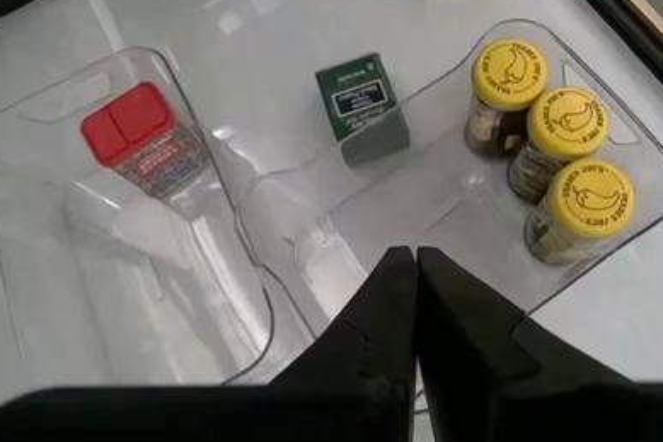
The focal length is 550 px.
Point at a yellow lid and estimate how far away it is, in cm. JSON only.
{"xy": [510, 69], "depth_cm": 37.0}
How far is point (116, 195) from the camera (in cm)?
49.5
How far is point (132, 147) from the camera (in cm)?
41.3
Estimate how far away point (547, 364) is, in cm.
6.2
